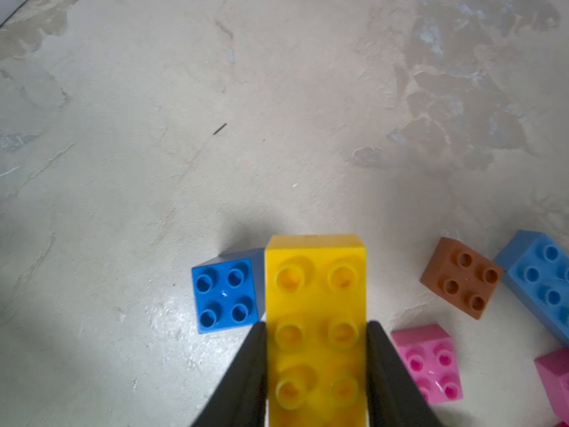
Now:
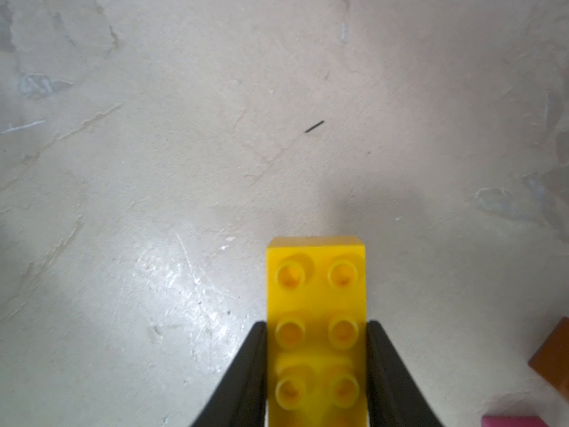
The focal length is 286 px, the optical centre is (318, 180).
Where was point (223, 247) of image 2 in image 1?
[163, 234]
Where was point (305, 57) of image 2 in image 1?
[205, 80]
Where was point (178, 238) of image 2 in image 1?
[128, 234]
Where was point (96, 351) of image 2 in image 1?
[75, 335]
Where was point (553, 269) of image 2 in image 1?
[424, 200]
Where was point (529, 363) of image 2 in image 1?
[420, 280]
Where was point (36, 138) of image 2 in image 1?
[15, 180]
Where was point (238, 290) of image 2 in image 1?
[178, 265]
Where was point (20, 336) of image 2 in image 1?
[16, 334]
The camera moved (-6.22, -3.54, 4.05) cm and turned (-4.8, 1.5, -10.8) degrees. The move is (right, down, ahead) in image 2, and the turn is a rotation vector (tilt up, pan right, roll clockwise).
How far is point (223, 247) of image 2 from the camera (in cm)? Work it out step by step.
In image 1: (163, 234)
Lens distortion: small
With the camera's turn undone = (163, 234) rotated by (4.8, -1.5, 10.8) degrees = (149, 180)
Disparity in x = 149 - 223 = -74 px
Pixels from centre = 149 - 318 = -169 px
Depth = (focal length · move right - pixels from centre · move ahead) / disparity = (286 · (-6.22) - (-169) · 4.05) / (-74) = (-1778.92 - (-684.45)) / (-74) = -1094.47 / (-74) = 14.8 cm
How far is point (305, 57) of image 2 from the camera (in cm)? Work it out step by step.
In image 1: (205, 80)
Lens distortion: small, but non-square pixels can throw off triangulation
Estimated depth ≈ 15.2 cm
